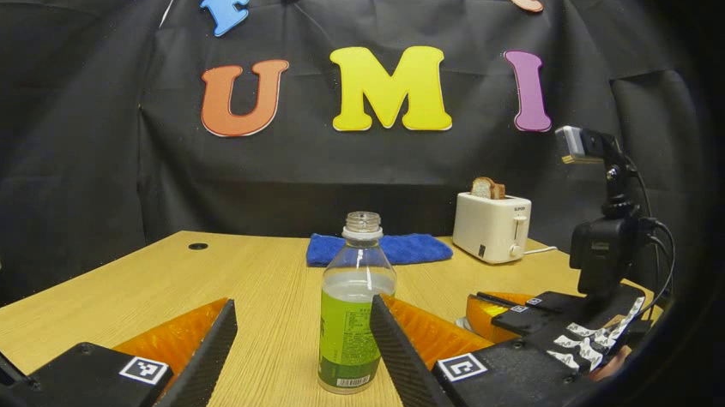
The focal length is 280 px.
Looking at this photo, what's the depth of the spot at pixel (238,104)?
approx. 67.9cm

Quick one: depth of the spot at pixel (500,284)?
approx. 42.2cm

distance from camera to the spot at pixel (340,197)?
approx. 69.3cm

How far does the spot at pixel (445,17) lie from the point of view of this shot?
approx. 65.5cm

